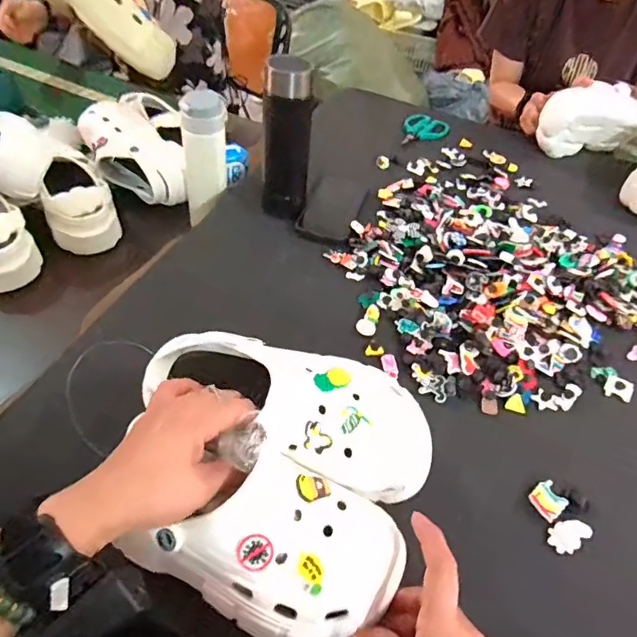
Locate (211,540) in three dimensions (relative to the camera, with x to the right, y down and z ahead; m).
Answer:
(-0.071, 0.148, 0.330)

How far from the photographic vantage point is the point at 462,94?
7.269ft

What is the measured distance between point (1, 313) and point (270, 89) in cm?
46.6

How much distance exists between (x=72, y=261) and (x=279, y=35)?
100.6 centimetres

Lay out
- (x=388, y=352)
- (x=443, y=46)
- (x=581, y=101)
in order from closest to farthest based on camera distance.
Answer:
(x=388, y=352) < (x=581, y=101) < (x=443, y=46)

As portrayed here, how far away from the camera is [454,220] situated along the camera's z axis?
2.265 feet

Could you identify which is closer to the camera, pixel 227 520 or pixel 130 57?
pixel 227 520

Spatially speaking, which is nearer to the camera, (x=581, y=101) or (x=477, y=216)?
(x=477, y=216)

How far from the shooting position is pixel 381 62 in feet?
6.731

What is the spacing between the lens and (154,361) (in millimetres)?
424

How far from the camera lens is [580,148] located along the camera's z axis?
891 mm

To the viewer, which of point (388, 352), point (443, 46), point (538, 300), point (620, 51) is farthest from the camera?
point (443, 46)

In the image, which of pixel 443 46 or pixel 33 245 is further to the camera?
pixel 443 46

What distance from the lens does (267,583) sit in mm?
332

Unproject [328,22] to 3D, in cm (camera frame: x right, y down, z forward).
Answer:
(4.3, -123.8, 201.7)

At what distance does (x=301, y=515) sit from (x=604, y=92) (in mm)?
920

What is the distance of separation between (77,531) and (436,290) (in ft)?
1.525

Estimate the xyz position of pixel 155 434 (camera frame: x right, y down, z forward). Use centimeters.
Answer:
(-10.8, 7.7, 33.0)

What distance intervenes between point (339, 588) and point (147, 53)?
89.8 centimetres

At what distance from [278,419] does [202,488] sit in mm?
70

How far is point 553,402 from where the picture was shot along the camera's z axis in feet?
1.724

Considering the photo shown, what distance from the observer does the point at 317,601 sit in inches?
13.06

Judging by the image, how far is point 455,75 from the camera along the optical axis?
225.1 cm
